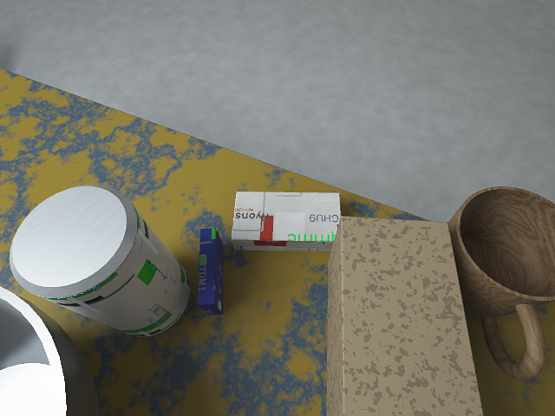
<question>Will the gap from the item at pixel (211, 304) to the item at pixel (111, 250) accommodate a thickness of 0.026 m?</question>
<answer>no</answer>
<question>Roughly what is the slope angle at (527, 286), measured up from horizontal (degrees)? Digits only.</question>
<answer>87</answer>
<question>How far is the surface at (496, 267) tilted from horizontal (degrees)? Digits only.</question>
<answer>0</answer>
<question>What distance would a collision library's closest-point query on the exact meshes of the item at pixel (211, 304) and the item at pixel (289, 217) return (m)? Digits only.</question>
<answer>0.010</answer>
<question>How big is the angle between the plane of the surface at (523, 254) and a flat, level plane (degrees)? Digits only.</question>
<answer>87</answer>
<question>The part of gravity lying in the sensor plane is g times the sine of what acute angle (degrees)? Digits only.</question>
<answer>30</answer>
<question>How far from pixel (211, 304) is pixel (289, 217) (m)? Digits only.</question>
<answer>0.096</answer>
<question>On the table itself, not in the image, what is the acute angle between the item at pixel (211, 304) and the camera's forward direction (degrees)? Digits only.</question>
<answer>2</answer>
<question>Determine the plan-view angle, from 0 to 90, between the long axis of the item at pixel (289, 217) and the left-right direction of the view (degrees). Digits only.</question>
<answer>2</answer>
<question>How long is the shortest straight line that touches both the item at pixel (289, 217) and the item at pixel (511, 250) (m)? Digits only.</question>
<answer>0.069</answer>
